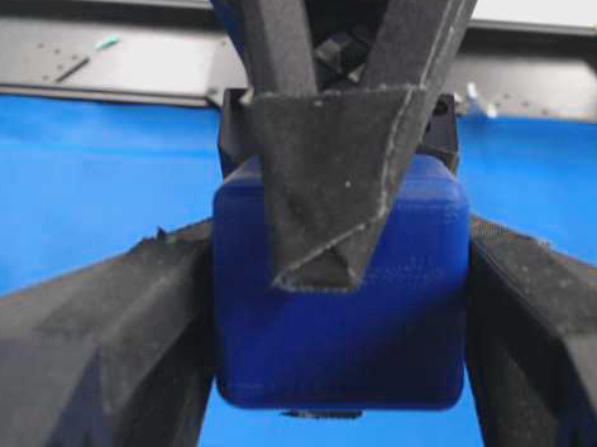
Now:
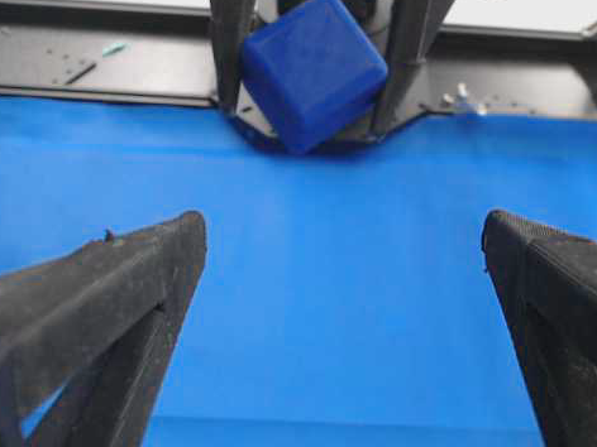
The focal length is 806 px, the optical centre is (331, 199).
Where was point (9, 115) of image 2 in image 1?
out of view
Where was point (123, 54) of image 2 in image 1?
[117, 49]
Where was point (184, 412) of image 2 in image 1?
hidden
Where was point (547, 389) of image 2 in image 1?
on the gripper
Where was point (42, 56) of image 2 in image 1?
[33, 50]
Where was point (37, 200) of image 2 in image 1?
[25, 206]
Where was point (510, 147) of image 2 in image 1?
[521, 150]
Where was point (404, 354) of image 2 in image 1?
hidden
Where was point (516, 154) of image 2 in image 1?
[528, 158]
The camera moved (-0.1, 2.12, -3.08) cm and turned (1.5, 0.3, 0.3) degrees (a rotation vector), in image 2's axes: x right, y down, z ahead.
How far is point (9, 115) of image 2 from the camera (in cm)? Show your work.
Match in image 1: out of view, so can't triangulate
Depth ≈ 69.3 cm
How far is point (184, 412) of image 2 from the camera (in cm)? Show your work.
Match in image 1: hidden, so can't triangulate
Depth ≈ 49.3 cm
